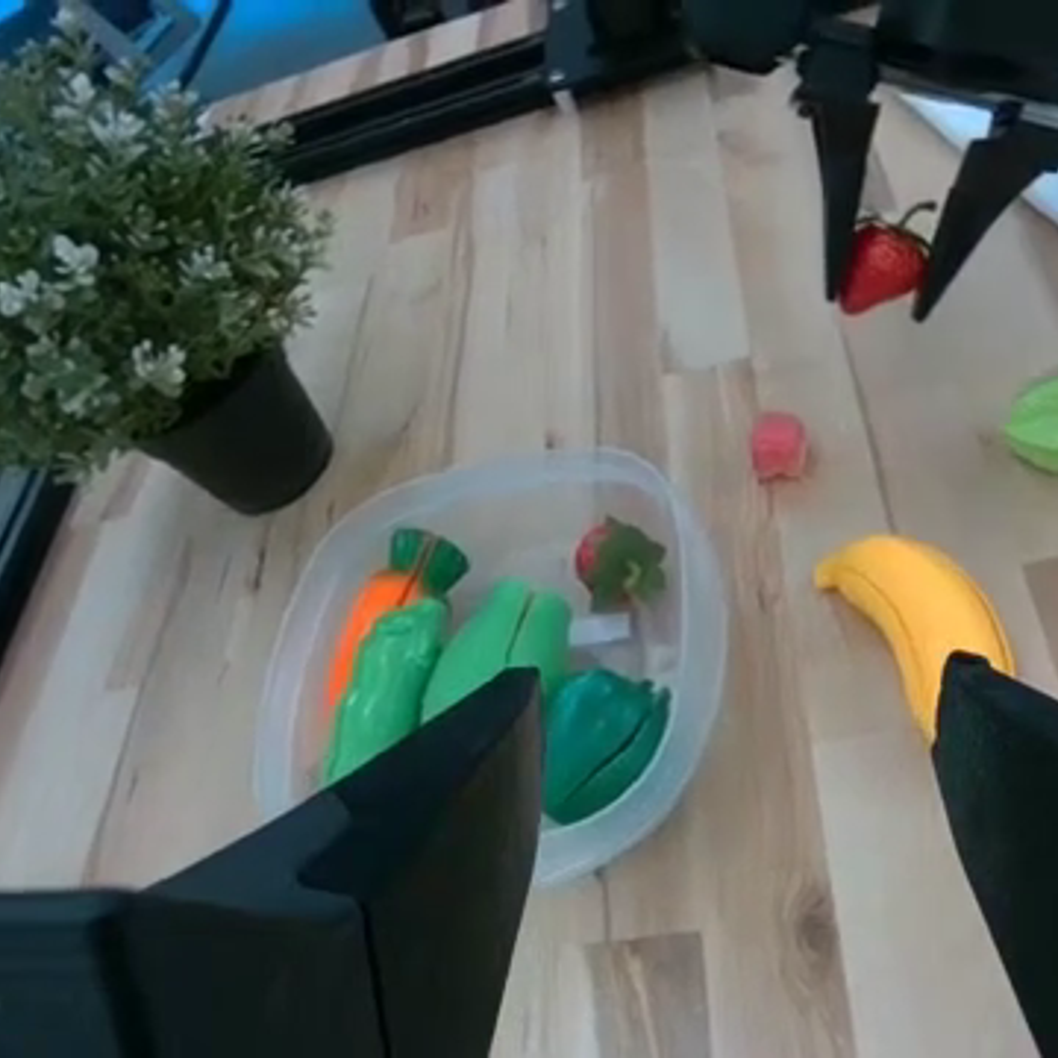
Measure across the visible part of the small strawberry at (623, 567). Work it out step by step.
Actual size ~ 3.3 cm
Opposite edges: (603, 523), (638, 600)
Apparent size = sqrt((638 - 603)**2 + (600 - 523)**2) = 85 px
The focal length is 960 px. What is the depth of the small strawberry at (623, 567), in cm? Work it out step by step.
Distance = focal length * actual size / apparent size = 960 * 3.3 / 85 = 37.3 cm
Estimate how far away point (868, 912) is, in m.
0.298
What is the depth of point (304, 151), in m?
0.688
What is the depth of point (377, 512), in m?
0.400
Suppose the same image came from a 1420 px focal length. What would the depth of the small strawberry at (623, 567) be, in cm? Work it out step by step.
Distance = focal length * actual size / apparent size = 1420 * 3.3 / 85 = 55.1 cm
